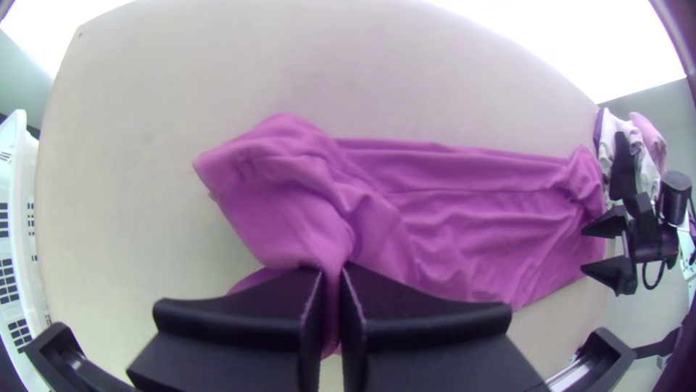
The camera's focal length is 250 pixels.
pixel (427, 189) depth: 19.4 centimeters.
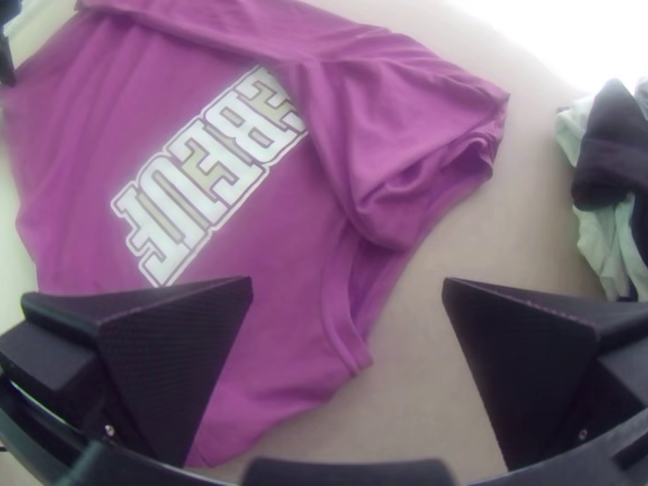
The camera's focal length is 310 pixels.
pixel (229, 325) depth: 9.5 centimeters.
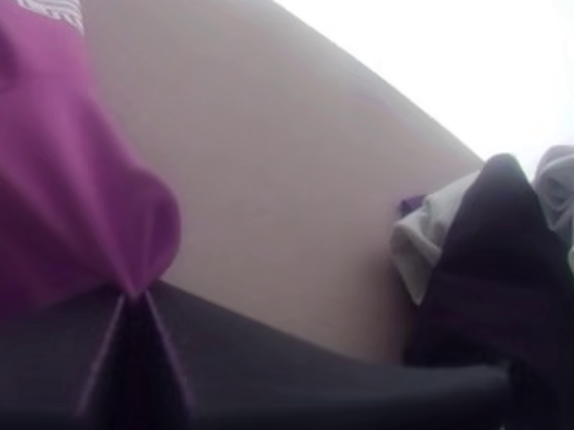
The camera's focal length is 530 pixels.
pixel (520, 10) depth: 52.4 centimeters.
